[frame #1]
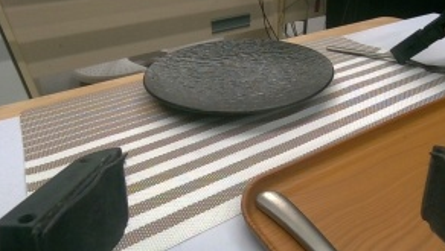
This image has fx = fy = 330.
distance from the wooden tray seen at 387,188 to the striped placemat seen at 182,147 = 16.1cm
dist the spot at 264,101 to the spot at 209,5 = 128.0cm
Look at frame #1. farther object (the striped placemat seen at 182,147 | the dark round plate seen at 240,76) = The dark round plate
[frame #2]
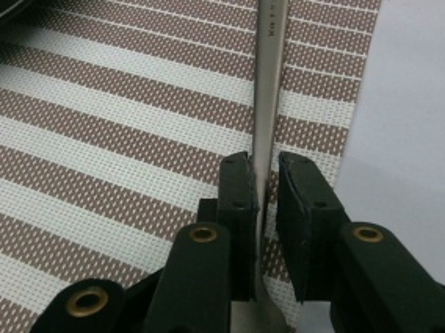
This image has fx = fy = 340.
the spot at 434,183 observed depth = 11.1cm
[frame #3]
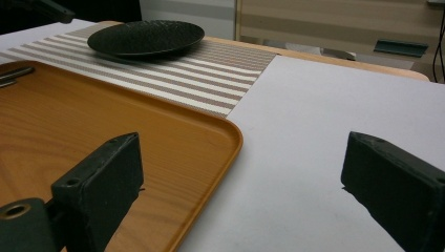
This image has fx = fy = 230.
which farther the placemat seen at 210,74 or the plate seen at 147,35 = The plate
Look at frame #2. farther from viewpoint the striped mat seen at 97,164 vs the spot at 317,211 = The striped mat seen at 97,164
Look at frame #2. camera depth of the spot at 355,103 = 12.5cm
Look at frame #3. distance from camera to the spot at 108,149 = 7.5cm
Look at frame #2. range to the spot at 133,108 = 13.2cm
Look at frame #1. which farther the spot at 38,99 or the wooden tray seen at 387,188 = The spot at 38,99
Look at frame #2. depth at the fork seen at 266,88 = 12.5cm
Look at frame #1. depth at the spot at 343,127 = 29.2cm
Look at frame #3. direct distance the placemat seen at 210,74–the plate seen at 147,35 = 20.2cm
